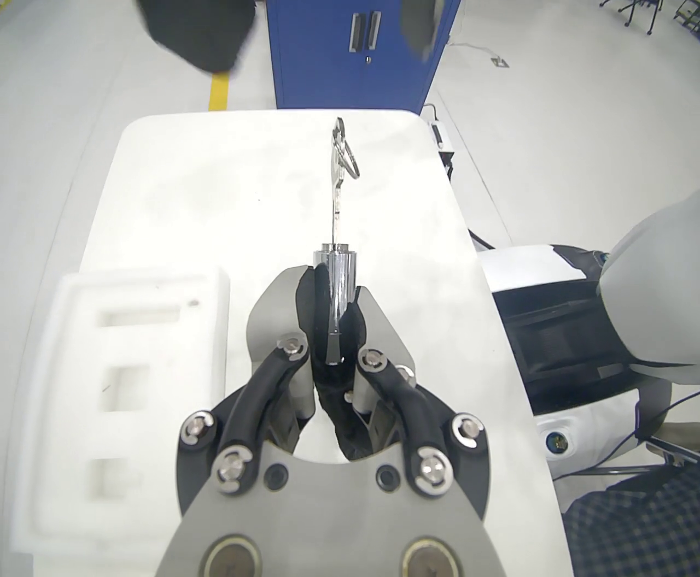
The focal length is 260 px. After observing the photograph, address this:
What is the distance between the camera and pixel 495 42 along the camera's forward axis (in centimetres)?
192.8

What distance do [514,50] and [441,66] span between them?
2.713 feet

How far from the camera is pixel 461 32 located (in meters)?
1.951

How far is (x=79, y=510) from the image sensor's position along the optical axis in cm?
22.6

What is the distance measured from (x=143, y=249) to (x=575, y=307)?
975 millimetres

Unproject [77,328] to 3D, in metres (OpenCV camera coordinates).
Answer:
(-0.306, 0.042, 0.294)

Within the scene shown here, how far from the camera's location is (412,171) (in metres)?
0.475

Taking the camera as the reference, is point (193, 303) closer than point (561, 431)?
Yes

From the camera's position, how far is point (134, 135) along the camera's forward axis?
0.459 meters

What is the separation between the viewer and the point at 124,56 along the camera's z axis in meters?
1.518

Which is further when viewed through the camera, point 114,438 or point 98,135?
point 98,135

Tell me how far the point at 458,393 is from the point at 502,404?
5.9cm

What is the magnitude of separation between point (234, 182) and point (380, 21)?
0.828 metres

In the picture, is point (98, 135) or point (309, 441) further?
point (98, 135)

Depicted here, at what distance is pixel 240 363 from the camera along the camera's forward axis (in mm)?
327

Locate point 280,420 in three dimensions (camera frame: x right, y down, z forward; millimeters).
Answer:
(-17, 39, 80)

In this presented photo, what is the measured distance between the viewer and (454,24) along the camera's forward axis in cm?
199.6

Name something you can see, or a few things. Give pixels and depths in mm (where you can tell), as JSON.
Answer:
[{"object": "chrome lock cylinder", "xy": [336, 273], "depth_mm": 112}, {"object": "silver key", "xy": [337, 182]}]
